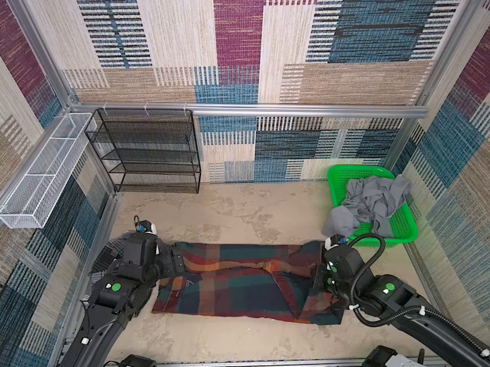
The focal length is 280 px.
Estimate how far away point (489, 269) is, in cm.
73.6
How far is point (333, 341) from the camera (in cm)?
82.6
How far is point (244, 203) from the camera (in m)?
1.175
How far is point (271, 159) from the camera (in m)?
1.181
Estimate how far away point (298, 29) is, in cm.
79.7
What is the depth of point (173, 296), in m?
0.893
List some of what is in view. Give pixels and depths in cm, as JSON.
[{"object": "black wire mesh shelf", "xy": [143, 150], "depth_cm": 113.0}, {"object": "white wire mesh tray", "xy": [32, 203], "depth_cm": 71.7}]
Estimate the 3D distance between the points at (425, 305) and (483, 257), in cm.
41.9
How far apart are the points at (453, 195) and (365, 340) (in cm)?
51.7
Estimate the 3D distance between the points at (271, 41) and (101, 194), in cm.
89.1
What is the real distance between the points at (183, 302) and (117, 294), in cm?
40.7
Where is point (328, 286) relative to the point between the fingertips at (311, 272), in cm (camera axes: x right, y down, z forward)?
0.7, 0.7, -12.6
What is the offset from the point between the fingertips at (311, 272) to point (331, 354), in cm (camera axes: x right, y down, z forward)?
6.0, 24.1, 1.5
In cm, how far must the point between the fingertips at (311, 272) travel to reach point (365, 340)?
27.4
